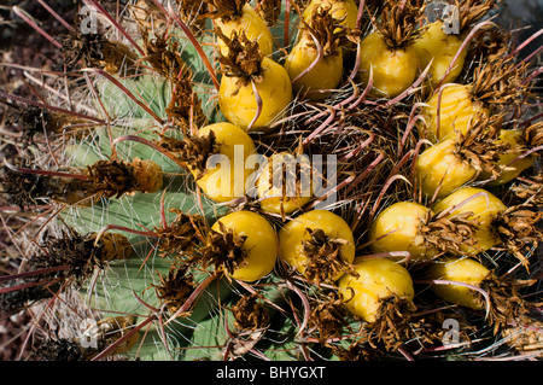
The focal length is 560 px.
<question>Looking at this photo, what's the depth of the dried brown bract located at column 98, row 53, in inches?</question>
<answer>11 in.</answer>
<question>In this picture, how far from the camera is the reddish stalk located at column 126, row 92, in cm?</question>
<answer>It's 25 cm away.</answer>
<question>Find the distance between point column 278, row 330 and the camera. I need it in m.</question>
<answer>Maybe 0.25 m.</answer>
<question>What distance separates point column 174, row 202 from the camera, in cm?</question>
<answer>Roughly 25 cm from the viewpoint.</answer>
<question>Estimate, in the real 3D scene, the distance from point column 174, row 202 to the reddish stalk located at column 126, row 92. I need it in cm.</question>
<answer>5 cm or so.</answer>
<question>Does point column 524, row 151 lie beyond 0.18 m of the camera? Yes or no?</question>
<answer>Yes.</answer>
